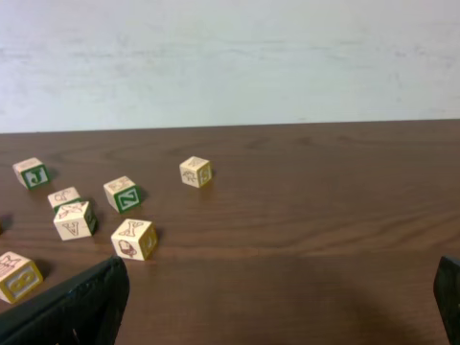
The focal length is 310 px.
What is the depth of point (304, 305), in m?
0.275
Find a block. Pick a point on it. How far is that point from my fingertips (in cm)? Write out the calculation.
Where the fingertips would meet: at (275, 285), depth ≈ 9.5 cm
Block: at (135, 236), depth ≈ 30.7 cm
Ahead = object depth − fingertip depth = 30.7 − 9.5 = 21.2 cm
Right of the fingertips ≈ -13.9 cm
Down from the fingertips ≈ 3.0 cm
Total distance = √(ahead² + right² + down²) = √(21.2² + (-13.9)² + 3.0²) = 25.5 cm
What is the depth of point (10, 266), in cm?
27.5
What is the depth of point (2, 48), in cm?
52.2
